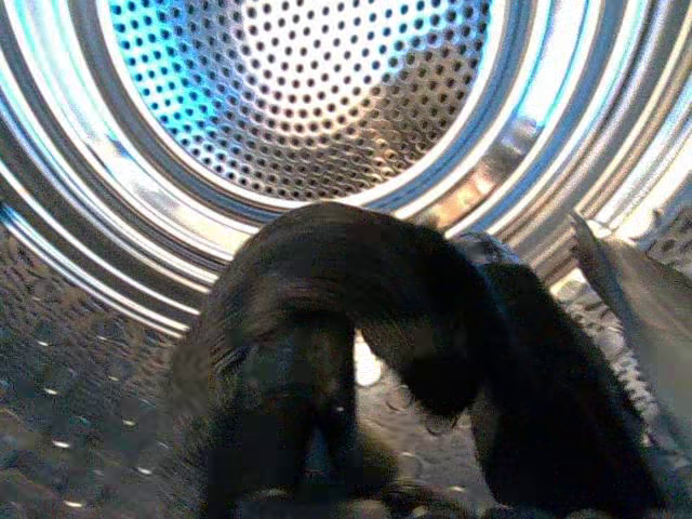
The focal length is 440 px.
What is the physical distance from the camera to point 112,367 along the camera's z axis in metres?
0.379

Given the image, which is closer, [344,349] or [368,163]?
[344,349]

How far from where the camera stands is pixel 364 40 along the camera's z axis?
39.5 cm

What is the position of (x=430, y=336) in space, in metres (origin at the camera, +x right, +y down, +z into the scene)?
(0.013, 0.012, 0.065)

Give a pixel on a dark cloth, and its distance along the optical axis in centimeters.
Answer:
(323, 324), 6.2 centimeters

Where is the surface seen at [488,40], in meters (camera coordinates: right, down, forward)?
(0.123, -0.187, 0.378)

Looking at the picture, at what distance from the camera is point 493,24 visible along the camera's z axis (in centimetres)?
37.3

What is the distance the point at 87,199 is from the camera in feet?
1.330

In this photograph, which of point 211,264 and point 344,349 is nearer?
point 344,349

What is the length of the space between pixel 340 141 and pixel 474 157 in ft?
0.431

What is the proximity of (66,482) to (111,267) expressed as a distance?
0.592 feet

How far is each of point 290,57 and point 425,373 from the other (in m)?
0.402

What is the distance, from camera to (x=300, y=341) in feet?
0.201

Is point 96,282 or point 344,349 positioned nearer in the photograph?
point 344,349

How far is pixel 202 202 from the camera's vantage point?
439 millimetres

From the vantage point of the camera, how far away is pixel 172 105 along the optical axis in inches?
16.90

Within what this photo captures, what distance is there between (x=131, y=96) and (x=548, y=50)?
383 millimetres

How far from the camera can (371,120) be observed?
0.424 metres
